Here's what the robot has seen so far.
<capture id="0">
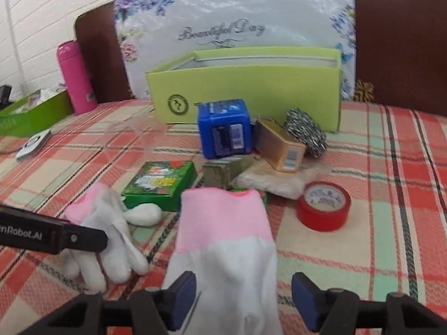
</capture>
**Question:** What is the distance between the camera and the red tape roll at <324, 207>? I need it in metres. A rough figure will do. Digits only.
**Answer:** 0.23

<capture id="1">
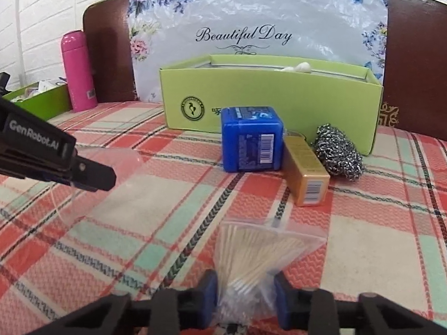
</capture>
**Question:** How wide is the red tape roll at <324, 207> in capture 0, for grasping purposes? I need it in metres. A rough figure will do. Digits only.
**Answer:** 0.05

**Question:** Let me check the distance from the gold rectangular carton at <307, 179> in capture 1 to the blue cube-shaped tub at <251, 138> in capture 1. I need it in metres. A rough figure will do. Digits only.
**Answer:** 0.07

